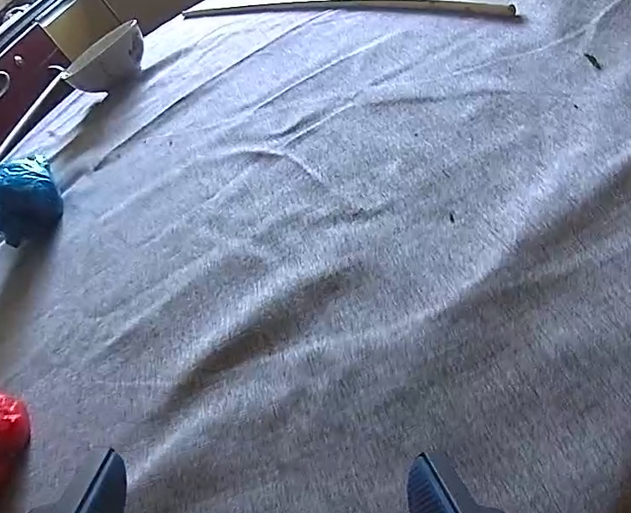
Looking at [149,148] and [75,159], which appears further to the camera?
[75,159]

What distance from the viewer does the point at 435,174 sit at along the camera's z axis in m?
0.225

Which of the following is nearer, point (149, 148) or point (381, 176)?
point (381, 176)

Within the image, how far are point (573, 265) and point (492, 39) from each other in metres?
0.182

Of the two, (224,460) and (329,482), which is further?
(224,460)

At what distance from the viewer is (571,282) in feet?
0.513

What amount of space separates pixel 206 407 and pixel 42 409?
11.6 cm

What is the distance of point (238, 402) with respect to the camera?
0.621ft

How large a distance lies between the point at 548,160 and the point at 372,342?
0.104 metres

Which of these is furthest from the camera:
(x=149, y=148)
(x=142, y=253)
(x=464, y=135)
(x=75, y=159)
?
(x=75, y=159)

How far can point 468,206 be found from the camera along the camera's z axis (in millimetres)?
205

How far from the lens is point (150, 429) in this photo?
0.659 feet

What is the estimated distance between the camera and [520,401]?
0.141m

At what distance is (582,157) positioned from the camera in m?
0.187

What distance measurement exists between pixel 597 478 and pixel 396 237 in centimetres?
12.3

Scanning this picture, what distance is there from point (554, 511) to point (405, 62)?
0.873ft

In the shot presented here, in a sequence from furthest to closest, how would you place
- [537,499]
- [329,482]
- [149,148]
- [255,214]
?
[149,148], [255,214], [329,482], [537,499]

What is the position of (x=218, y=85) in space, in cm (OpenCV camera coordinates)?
(-7.9, -14.5, 42.2)

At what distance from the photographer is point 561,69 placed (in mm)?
234

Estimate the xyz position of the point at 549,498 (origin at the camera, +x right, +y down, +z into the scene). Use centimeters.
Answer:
(6.3, 6.1, 11.8)

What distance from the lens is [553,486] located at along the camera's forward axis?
12.0cm

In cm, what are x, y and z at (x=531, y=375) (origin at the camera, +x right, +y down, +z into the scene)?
(6.5, 3.3, 14.4)

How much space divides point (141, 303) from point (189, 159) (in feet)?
0.410
